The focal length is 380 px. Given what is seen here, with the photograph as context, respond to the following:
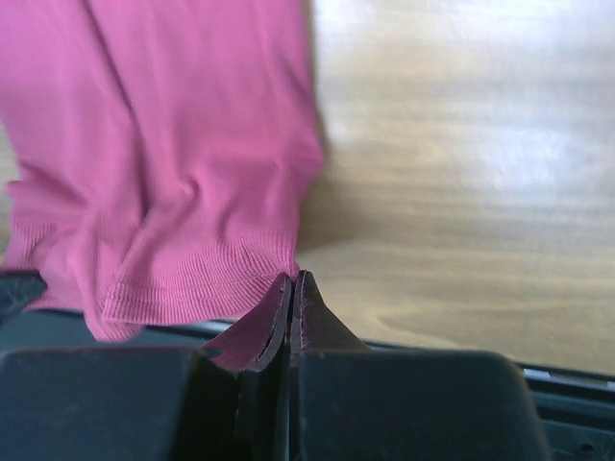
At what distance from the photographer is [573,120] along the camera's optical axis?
0.151m

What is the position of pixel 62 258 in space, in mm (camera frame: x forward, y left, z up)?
(210, 138, -14)

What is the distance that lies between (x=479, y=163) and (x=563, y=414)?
161 mm

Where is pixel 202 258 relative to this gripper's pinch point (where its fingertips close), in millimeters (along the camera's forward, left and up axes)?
(20, 43, 8)

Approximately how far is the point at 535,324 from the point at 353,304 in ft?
0.309

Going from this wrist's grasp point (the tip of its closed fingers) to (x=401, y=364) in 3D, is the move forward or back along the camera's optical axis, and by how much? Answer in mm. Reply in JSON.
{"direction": "back", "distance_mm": 116}

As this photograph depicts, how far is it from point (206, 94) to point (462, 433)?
0.176 meters

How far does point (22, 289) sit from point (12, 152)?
3.28 inches

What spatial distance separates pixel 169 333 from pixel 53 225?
0.322 ft

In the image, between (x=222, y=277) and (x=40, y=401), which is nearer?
(x=40, y=401)

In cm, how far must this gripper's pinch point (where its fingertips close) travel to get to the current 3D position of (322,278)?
6.5

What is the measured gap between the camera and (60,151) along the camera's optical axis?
0.668ft

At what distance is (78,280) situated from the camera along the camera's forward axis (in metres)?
0.201

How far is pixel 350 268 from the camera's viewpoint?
20.5cm

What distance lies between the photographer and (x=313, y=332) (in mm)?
87

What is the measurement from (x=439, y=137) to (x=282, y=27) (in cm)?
8.2

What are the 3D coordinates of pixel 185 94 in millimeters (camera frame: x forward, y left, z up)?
(177, 58, 65)

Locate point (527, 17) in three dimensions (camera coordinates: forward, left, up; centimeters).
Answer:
(14.0, -8.1, 8.0)

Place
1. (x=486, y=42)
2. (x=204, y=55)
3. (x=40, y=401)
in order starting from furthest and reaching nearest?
(x=204, y=55) → (x=486, y=42) → (x=40, y=401)

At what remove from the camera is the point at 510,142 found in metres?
0.160

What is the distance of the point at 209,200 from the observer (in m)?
0.178

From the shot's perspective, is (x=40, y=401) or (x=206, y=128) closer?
(x=40, y=401)

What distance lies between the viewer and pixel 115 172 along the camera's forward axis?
196 mm

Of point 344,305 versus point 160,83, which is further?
point 344,305

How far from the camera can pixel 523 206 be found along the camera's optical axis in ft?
0.557

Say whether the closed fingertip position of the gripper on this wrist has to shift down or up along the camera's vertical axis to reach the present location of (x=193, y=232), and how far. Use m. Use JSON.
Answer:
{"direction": "up", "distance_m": 0.019}

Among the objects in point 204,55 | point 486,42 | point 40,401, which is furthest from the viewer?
point 204,55
